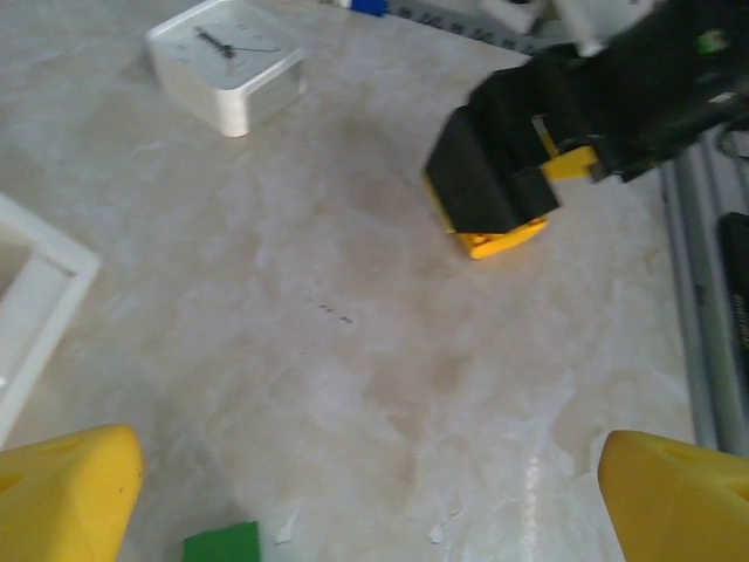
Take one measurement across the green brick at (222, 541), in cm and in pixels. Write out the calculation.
Physical span ≈ 3.3 cm
Edge pixels: (183, 541), (260, 541)
Span in pixels = 260 - 183 = 77 px
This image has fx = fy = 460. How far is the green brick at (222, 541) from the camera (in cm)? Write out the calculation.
Distance = focal length × physical span / span in pixels = 460 × 3.3 / 77 = 19.7 cm
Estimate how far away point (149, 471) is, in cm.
21.7
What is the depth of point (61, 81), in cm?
33.1
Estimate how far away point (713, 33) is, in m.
0.164
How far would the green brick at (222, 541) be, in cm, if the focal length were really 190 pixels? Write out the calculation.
Distance = focal length × physical span / span in pixels = 190 × 3.3 / 77 = 8.1 cm
